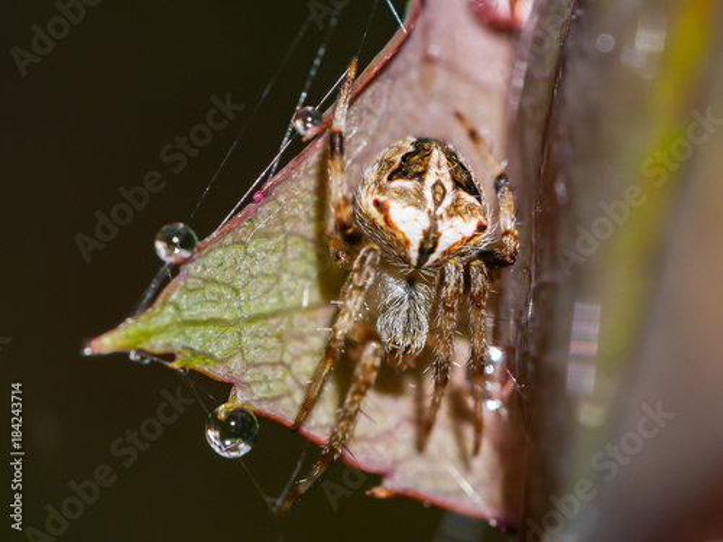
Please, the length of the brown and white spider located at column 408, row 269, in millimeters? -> That's around 17mm.
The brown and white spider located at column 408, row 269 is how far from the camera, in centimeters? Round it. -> 4cm from the camera.
